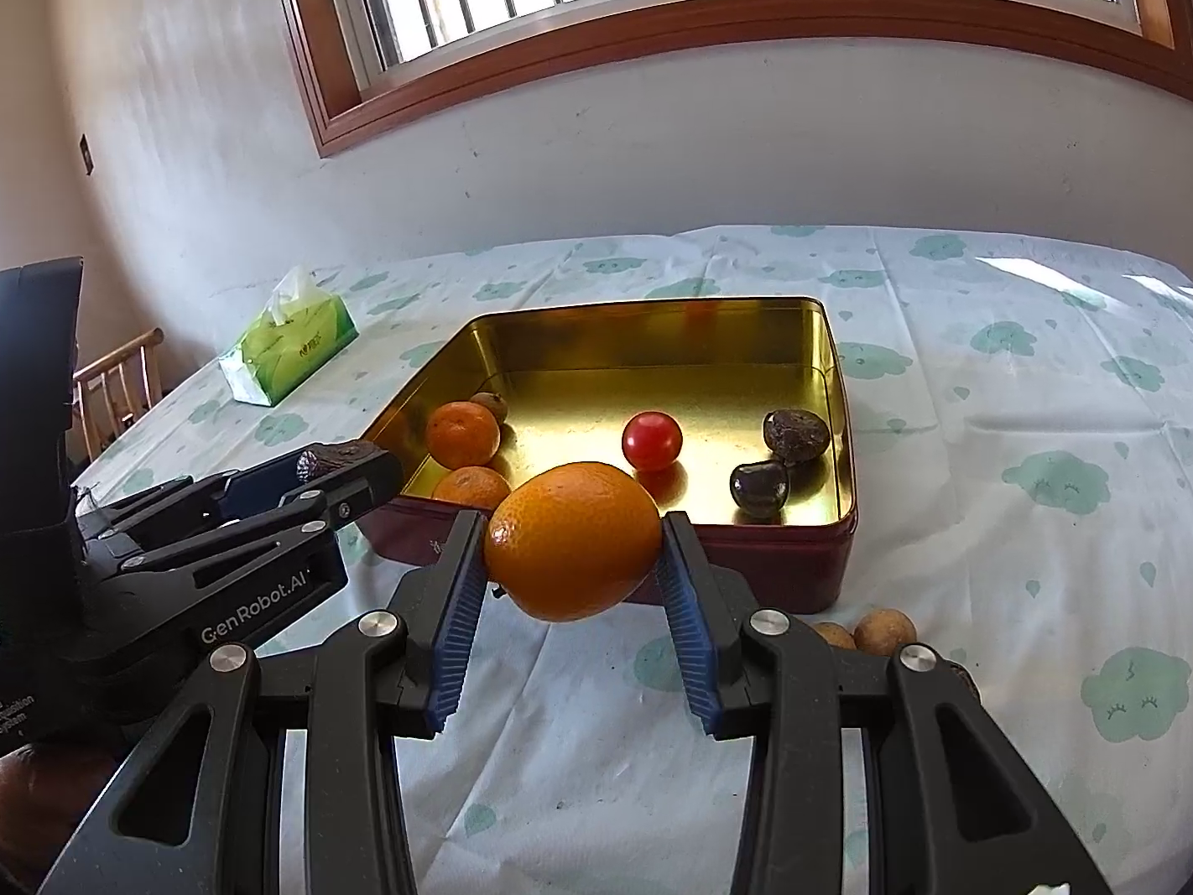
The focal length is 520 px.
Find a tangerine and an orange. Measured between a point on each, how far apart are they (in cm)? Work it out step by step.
Tangerine: pixel (474, 487), depth ≈ 23.4 cm
Orange: pixel (572, 540), depth ≈ 10.0 cm
Difference across the image ≈ 4.7 cm
Depth difference = 23.4 - 10.0 = 13.4 cm
Distance = √(difference across the image² + depth difference²) = √(4.7² + 13.4²) = 14.2 cm
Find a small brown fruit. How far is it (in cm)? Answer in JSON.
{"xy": [884, 627], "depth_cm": 13.7}
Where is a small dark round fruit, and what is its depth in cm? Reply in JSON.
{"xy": [795, 434], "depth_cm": 22.4}
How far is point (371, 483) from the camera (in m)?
0.173
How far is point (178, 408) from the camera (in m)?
0.513
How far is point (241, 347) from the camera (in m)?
0.440
